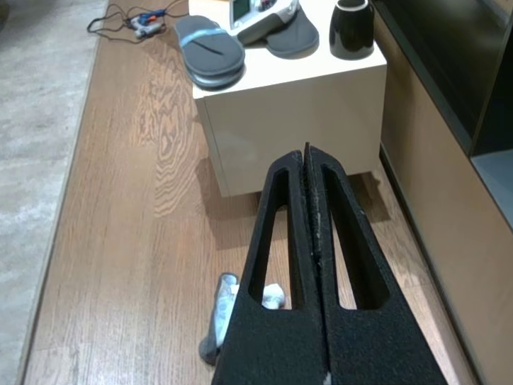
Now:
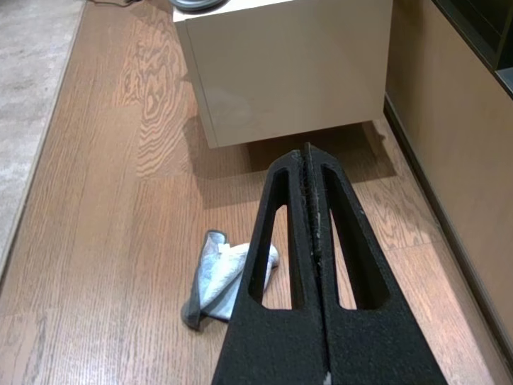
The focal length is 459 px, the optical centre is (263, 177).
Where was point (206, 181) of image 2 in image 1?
[218, 222]
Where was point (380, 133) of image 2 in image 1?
[376, 178]
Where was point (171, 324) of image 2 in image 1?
[190, 359]
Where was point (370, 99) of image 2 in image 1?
[368, 153]
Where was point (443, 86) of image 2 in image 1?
[429, 152]
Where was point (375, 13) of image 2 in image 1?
[371, 88]
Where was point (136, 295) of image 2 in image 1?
[158, 331]
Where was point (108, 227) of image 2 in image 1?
[131, 267]
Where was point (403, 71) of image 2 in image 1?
[396, 128]
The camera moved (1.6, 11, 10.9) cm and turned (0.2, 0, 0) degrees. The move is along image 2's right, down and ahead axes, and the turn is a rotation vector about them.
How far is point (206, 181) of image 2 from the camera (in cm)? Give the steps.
Same point in image 1: (218, 222)
Lens distortion: small
With the camera's turn undone = (218, 222) rotated by (-0.2, 0, 0) degrees = (218, 224)
Shift in y = 224 - 181 = 43 px
Pixels from centre = 224 - 177 = 47 px
Depth = (focal length · move down - pixels from centre · move ahead) / shift = (459 · 11 - 47 · 10.9) / 43 = (5049 - 512.3) / 43 = 4536.7 / 43 = 105.5 cm
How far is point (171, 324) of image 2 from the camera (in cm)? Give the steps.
Same point in image 1: (190, 359)
Lens distortion: small
With the camera's turn undone = (190, 359) rotated by (-0.2, 0, 0) degrees = (190, 361)
Shift in y = 361 - 324 = 37 px
Pixels from centre = 361 - 177 = 184 px
Depth = (focal length · move down - pixels from centre · move ahead) / shift = (459 · 11 - 184 · 10.9) / 37 = (5049 - 2005.6) / 37 = 3043.4 / 37 = 82.3 cm
